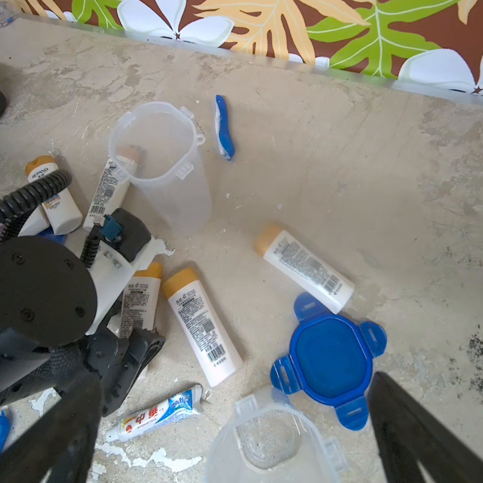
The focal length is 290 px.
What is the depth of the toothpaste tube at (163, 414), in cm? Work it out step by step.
Real size ≈ 10.2 cm
Edge pixels: (107, 441), (202, 397)
Size in pixels = √((202 − 107)² + (441 − 397)²) = 105 px
Distance = focal length × real size ÷ size in pixels = 290 × 10.2 ÷ 105 = 28.2 cm
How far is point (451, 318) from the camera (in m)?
0.32
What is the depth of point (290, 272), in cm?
32.9
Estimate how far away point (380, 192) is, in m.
0.38
